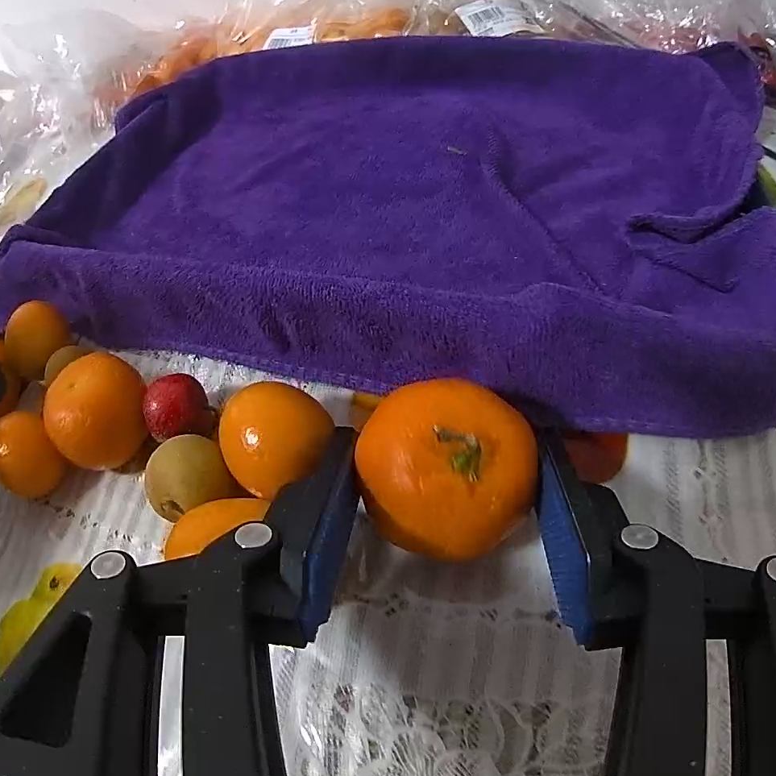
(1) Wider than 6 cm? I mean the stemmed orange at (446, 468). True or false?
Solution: false
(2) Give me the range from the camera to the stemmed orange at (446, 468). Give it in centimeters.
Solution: ~9.7 cm
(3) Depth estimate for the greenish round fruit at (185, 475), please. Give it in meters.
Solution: ~0.112 m
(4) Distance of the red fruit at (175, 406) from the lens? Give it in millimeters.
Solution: ~131 mm
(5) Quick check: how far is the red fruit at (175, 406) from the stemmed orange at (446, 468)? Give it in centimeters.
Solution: ~8.8 cm
